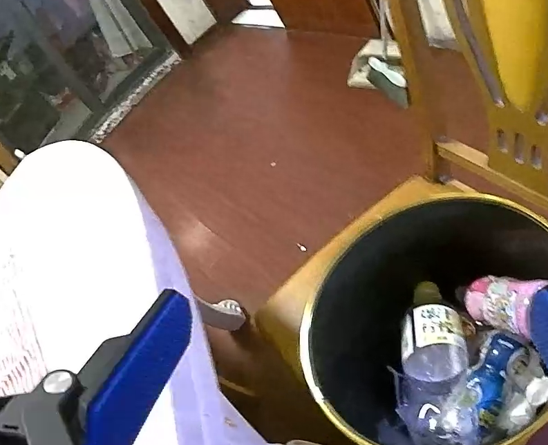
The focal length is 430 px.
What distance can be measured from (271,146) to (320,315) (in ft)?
4.434

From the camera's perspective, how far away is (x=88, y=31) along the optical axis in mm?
2495

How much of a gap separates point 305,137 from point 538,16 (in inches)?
50.05

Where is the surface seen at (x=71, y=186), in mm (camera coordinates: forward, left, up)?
(539, 283, 41)

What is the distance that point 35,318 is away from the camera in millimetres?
407

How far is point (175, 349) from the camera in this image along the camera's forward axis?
0.368 feet

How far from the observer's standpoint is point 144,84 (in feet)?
9.064

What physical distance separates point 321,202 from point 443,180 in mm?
683

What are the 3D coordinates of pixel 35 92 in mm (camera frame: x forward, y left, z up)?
(2424, 1642, 781)

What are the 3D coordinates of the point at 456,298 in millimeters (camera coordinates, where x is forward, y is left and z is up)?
(451, -205, -92)

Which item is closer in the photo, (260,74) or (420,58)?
(420,58)

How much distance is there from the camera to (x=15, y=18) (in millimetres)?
2118

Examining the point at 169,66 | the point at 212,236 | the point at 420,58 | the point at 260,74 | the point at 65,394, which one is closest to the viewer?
the point at 65,394

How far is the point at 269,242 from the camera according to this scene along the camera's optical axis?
1.383m

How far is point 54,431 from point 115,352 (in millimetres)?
29

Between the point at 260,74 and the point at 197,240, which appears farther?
the point at 260,74

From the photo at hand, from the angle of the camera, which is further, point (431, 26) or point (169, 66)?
point (169, 66)

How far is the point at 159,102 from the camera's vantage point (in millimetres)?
2512

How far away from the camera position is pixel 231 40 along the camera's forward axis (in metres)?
2.549

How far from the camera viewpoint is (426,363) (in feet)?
1.204

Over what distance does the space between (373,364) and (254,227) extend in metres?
1.043

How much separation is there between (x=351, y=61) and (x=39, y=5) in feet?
6.809

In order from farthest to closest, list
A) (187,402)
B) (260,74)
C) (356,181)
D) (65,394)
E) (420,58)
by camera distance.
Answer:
1. (260,74)
2. (356,181)
3. (420,58)
4. (187,402)
5. (65,394)
